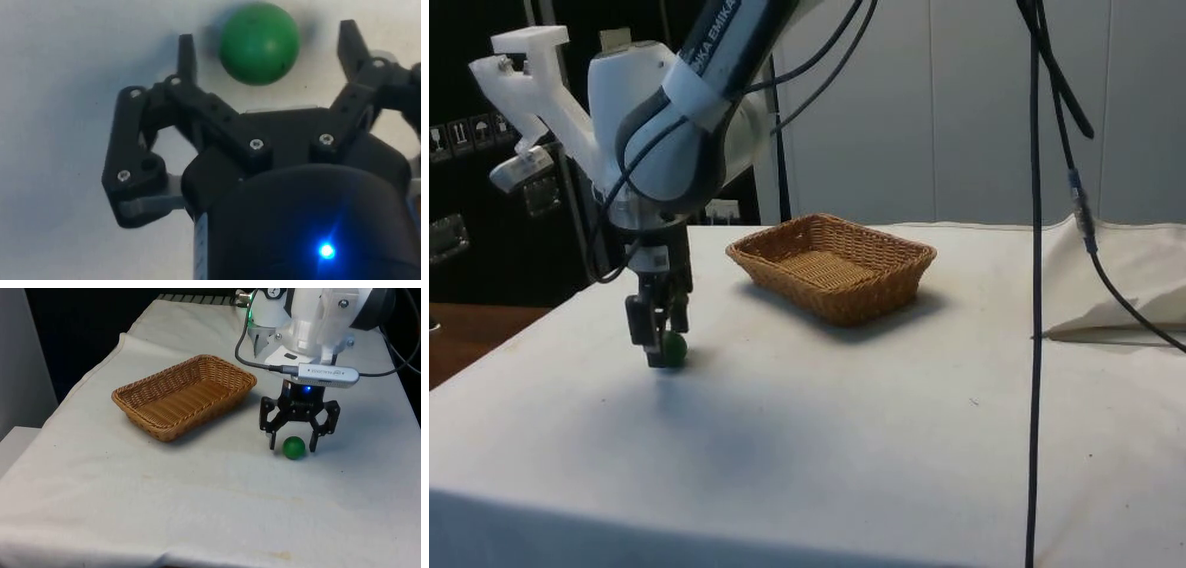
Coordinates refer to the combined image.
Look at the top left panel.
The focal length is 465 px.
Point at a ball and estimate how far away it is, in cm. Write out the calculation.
Pixel: (259, 43)
Endpoints: (243, 82), (274, 5)
Apparent span = sqrt((274 - 243)^2 + (82 - 5)^2) = 83 px
Real span ≈ 4.3 cm
Distance = focal length * real span / apparent span = 465 * 4.3 / 83 = 24.1 cm
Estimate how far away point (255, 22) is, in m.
0.23
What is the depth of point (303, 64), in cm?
28.4
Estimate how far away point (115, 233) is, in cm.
36.2
